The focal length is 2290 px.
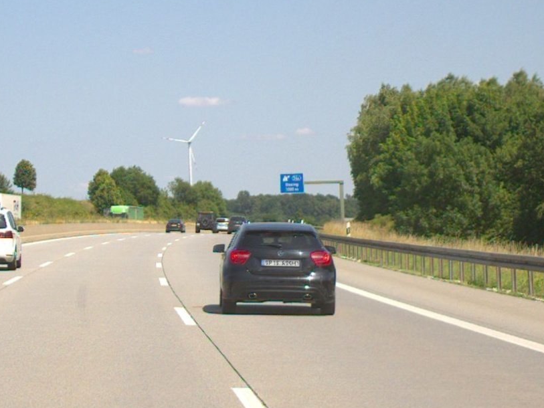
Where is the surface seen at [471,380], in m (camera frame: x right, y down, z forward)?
(1.83, 1.61, 21.16)

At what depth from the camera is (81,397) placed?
1858 centimetres

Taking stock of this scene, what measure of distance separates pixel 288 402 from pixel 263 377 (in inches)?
103

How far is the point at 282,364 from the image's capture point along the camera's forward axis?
22932mm

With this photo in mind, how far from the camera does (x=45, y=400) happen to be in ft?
59.9

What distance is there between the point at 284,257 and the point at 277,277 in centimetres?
37

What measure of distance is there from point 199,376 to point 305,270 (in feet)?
42.5

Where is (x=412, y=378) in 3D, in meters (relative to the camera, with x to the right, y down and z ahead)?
(1.28, 1.58, 20.96)

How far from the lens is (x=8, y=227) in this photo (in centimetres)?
5921

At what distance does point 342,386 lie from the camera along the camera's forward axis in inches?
795

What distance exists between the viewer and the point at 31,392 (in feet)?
62.7

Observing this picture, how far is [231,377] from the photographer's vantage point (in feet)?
69.4

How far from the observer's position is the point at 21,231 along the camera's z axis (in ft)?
194

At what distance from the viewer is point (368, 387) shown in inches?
784

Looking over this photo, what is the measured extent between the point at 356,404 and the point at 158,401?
5.20ft

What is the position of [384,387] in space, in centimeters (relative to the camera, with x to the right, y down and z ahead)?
(97, 158, 1993)
